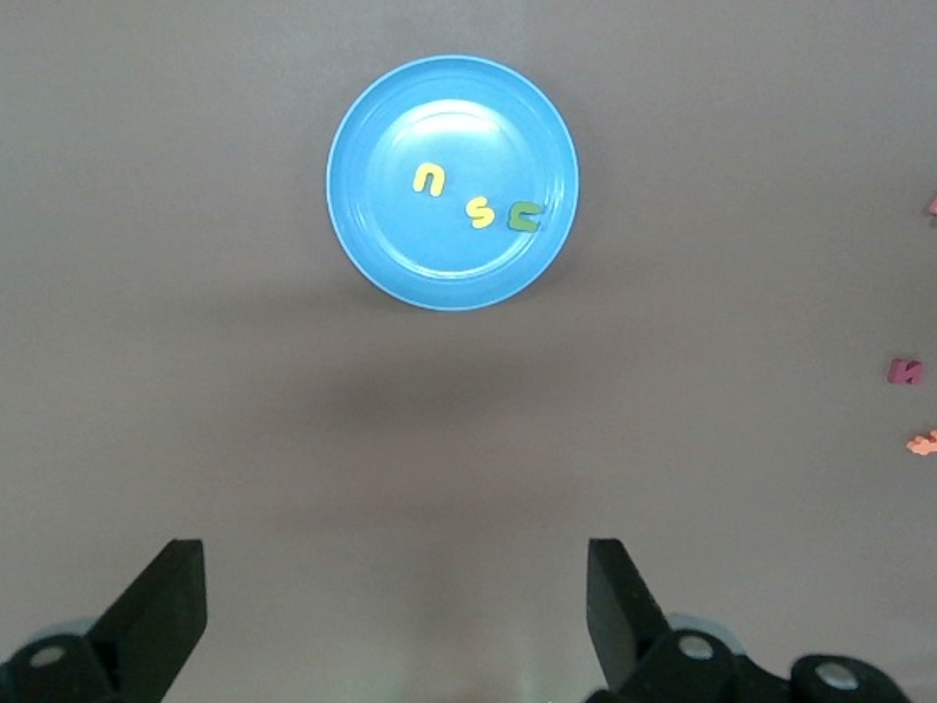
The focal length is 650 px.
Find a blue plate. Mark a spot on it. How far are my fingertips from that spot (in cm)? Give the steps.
Where the fingertips would meet: at (398, 553), depth: about 16.4 cm
Blue plate: at (451, 173), depth: about 52.6 cm
Ahead = object depth - fingertip depth = 52.6 - 16.4 = 36.2 cm
Right of the fingertips: about 2.0 cm
Down from the fingertips: about -17.0 cm
Straight-line distance = sqrt(ahead^2 + right^2 + down^2) = sqrt(36.2^2 + 2.0^2 + (-17.0)^2) = 40.0 cm
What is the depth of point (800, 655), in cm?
66.0
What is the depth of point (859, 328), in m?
0.577
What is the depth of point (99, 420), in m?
0.569
